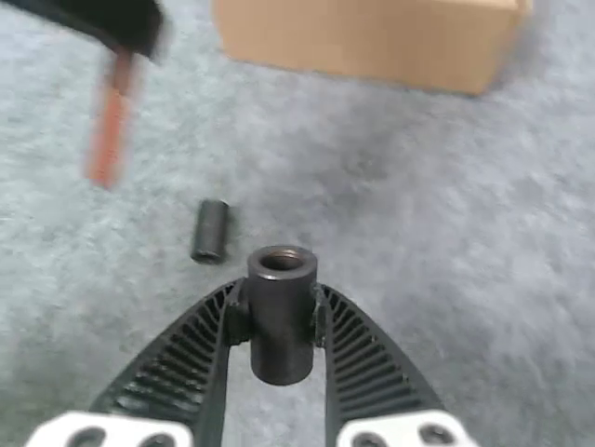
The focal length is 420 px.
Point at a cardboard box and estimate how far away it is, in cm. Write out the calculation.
Location: (434, 44)
Opposite edges: (223, 47), (509, 47)
Size in pixels = 509 - 223 = 286 px
Actual size ≈ 18.4 cm
Depth = focal length · actual size / size in pixels = 420 · 18.4 / 286 = 27.0 cm
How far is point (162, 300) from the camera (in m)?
0.236
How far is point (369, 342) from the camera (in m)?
0.104
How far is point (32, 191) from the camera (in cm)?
27.4
